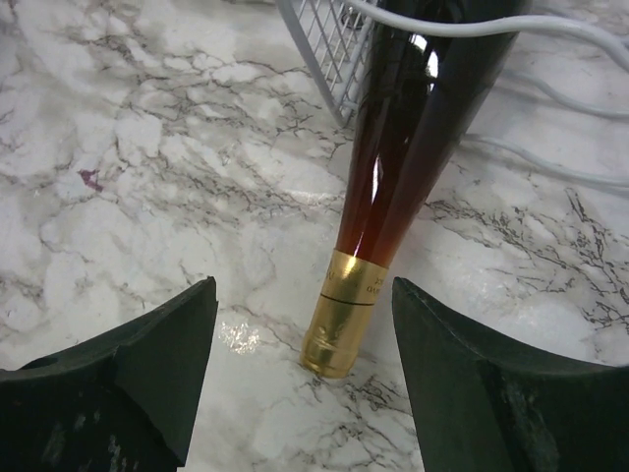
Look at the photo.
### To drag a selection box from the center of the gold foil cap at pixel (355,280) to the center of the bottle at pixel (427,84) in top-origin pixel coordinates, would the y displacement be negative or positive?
Negative

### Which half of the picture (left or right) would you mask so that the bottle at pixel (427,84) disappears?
Right

